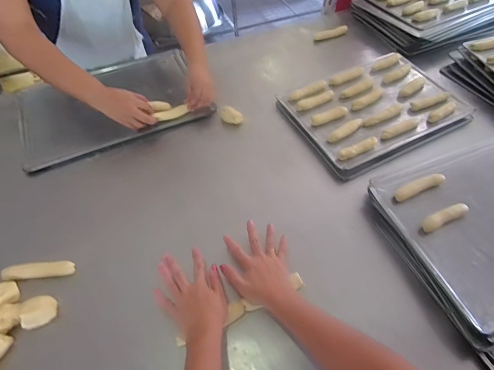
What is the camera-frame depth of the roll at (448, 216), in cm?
62.8
